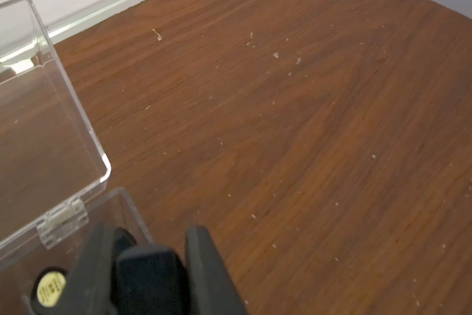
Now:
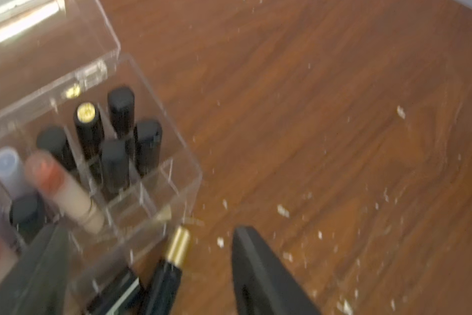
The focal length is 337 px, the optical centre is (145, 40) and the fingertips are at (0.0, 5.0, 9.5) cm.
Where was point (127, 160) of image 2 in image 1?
out of view
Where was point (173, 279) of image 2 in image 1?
out of view
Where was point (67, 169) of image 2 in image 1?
out of view
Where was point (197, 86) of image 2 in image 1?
[223, 187]
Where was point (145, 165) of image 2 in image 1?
out of view
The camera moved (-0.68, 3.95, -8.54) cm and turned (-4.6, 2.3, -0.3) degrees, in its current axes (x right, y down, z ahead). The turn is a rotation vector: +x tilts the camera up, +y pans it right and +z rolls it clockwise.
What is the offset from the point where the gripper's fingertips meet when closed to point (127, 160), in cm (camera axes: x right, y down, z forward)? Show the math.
Same point in image 1: out of view, so can't triangulate
Depth: about 22.9 cm
Right of the camera: about -1.2 cm
Down from the camera: about 7.6 cm
Offset = (right, down, depth) - fingertips = (-1.2, 7.6, 22.9) - (0.0, 5.0, 9.5) = (-1.2, 2.6, 13.4) cm
Is that point where the fingertips would close? no
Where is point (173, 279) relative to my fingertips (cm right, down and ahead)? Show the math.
Same point in image 1: out of view, so can't triangulate
Depth: about 23.0 cm
Right of the camera: about 1.9 cm
Down from the camera: about 15.1 cm
Offset = (right, down, depth) - fingertips = (1.9, 15.1, 23.0) - (0.0, 5.0, 9.5) = (1.9, 10.1, 13.5) cm
Is that point where the fingertips would close? no
